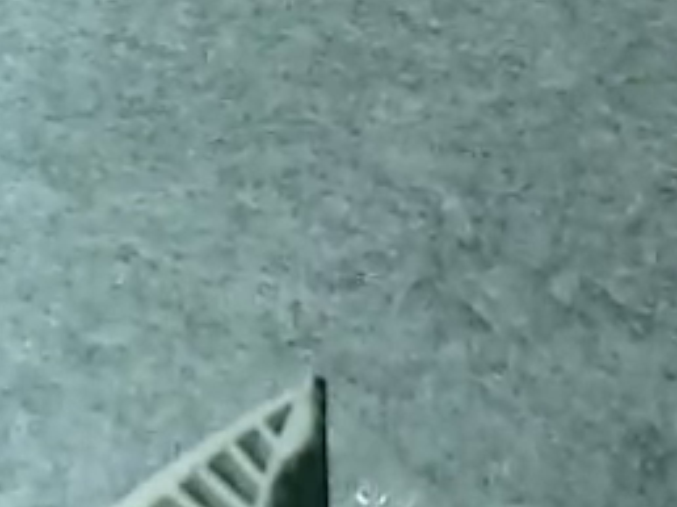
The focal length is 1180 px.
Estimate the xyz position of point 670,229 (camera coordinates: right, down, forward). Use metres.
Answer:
(0.097, -0.007, 0.340)

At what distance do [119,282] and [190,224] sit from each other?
0.084 feet

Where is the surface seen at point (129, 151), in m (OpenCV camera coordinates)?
(-0.058, -0.029, 0.341)

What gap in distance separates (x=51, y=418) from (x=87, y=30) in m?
0.130

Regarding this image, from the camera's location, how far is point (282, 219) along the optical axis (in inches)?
12.97

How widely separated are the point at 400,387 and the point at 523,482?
39 millimetres

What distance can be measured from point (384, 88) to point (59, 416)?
139 millimetres

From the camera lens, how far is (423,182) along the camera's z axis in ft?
1.118

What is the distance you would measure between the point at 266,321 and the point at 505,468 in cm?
7.2

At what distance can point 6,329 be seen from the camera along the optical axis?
0.998 feet

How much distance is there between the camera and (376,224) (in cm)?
33.1

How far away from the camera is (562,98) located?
1.201 ft

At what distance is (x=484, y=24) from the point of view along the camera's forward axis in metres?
0.383

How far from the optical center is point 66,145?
0.339m

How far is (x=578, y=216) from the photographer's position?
33.9cm

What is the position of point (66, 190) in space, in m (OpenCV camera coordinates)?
(-0.073, -0.017, 0.330)

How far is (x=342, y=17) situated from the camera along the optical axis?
1.246ft

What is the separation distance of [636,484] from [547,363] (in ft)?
0.128
